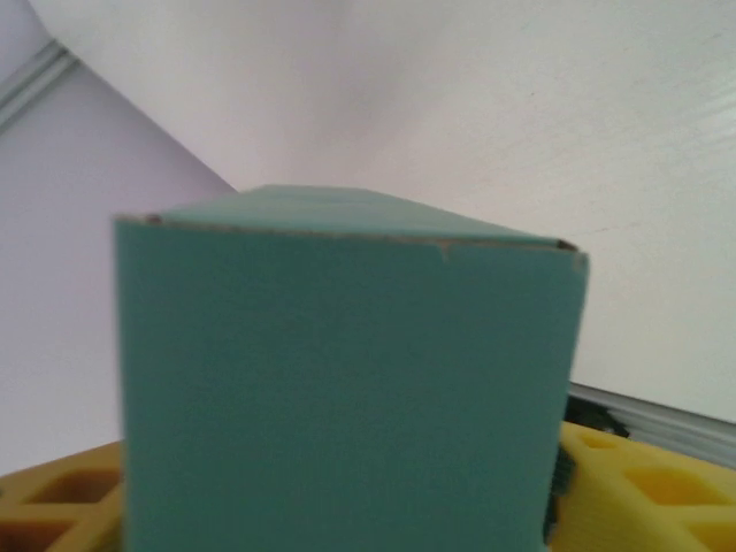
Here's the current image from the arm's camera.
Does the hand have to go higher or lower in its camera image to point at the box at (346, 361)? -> Up, in the image.
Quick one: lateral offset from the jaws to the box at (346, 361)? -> From here, 0.4 cm left.
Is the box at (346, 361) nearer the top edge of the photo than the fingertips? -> Yes.
